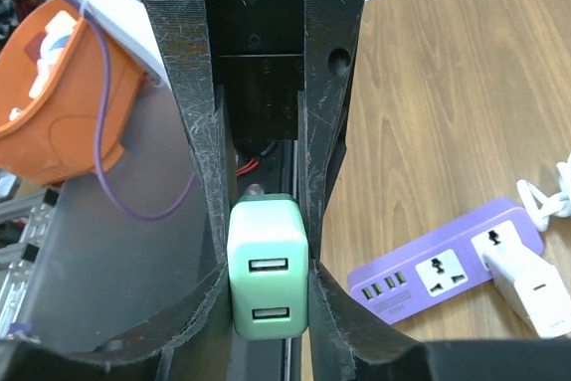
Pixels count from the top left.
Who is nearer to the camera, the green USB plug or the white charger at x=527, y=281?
the green USB plug
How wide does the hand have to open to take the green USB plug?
2.6 cm
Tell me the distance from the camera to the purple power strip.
32.6 cm
